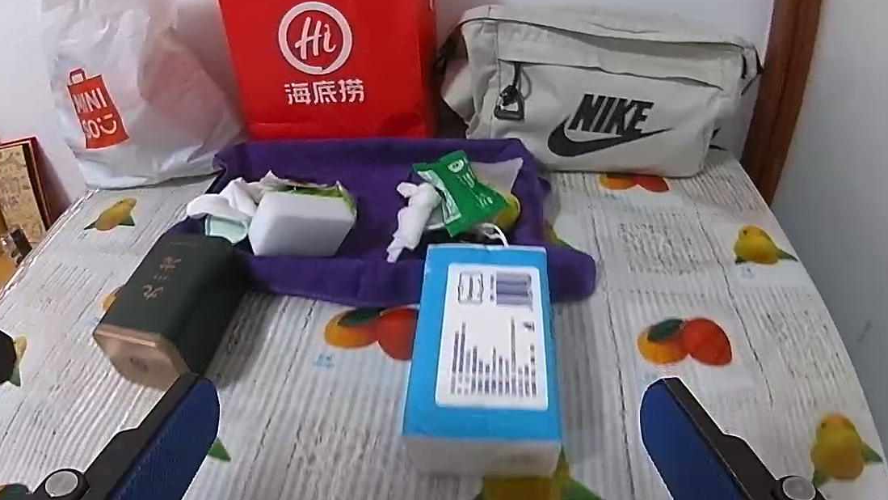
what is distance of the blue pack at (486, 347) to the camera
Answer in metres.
Approximately 0.294 metres.
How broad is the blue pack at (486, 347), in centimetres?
8.7 centimetres
